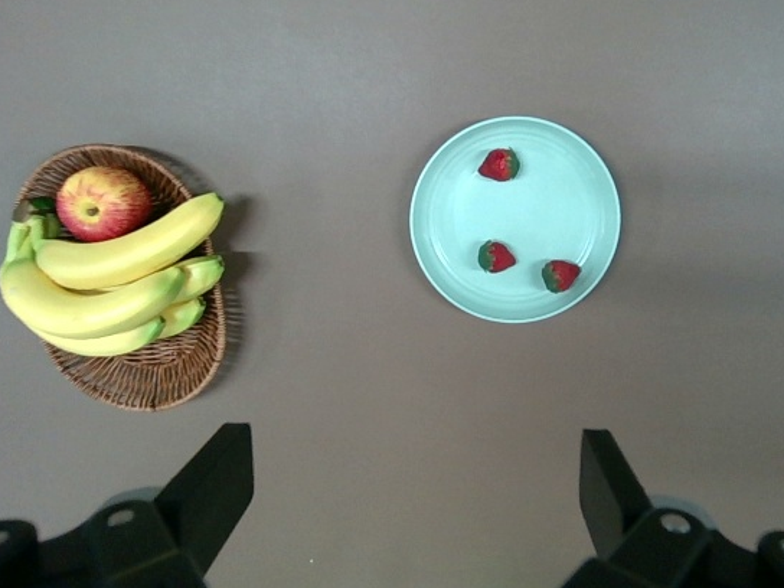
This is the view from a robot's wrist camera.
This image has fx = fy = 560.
Find how much the strawberry at [500, 165] is above or below the end effector axis, per the wrist camera.
(A) up by 0.109 m (B) down by 0.109 m

A

up or down in the picture so the gripper points at the pale mint-green plate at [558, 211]
(A) up (B) down

A

State the lateral offset of the strawberry at [500, 165] with respect to the gripper tips.
(A) right by 0.054 m (B) left by 0.054 m

A

Work out how far the pale mint-green plate is from the camera's viewpoint.
(A) 0.546 m (B) 1.069 m

A

Checking: how far is the strawberry at [500, 165] from my camera right now?
(A) 0.809 m (B) 1.992 m (C) 1.269 m (D) 0.515 m

D

